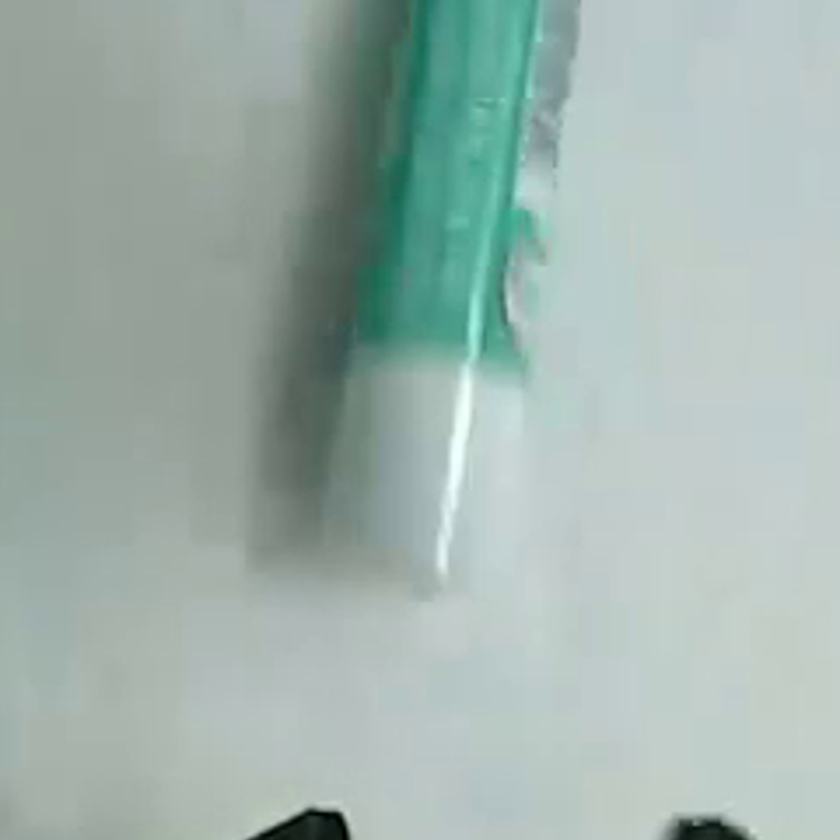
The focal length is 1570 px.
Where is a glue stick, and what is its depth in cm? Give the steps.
Location: (470, 134)
Edges: (379, 184), (552, 211)
Size in the image = √((552 − 379)² + (211 − 184)²) = 175 px
Real size ≈ 2.1 cm
Distance = focal length × real size / size in the image = 1570 × 2.1 / 175 = 18.8 cm
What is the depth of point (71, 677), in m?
0.189
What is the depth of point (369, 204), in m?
0.193
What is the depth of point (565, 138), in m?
0.193
